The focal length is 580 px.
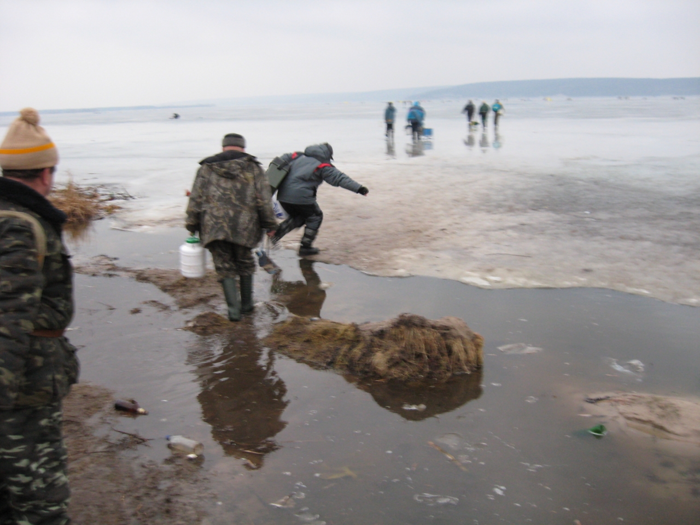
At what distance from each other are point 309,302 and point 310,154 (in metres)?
2.03

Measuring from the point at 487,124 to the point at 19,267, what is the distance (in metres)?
32.7

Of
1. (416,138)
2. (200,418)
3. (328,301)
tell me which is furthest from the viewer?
(416,138)

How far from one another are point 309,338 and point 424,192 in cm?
730

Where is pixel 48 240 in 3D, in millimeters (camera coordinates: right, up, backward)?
(-1146, 82, -2188)

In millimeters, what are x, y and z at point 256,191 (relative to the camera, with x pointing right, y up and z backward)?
(-824, 626, -5086)

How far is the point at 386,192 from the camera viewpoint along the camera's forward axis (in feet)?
38.2

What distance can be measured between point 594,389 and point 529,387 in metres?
0.45

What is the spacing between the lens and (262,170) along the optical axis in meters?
5.16

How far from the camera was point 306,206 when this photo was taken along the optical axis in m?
7.14

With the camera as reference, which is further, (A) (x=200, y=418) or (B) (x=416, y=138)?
(B) (x=416, y=138)

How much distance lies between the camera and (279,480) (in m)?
3.09

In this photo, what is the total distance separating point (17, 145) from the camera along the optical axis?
2189mm

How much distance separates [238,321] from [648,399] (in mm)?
3372

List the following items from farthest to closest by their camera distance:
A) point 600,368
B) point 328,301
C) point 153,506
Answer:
point 328,301 > point 600,368 > point 153,506

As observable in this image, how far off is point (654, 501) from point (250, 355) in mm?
2916

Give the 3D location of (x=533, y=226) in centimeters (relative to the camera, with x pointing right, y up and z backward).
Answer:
(280, 55, -877)

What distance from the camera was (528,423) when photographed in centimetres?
366

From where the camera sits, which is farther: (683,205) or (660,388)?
(683,205)

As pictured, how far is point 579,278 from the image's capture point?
254 inches

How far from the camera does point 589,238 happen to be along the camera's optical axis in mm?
8008

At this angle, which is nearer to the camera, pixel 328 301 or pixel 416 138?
pixel 328 301

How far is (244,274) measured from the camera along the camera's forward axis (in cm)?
538
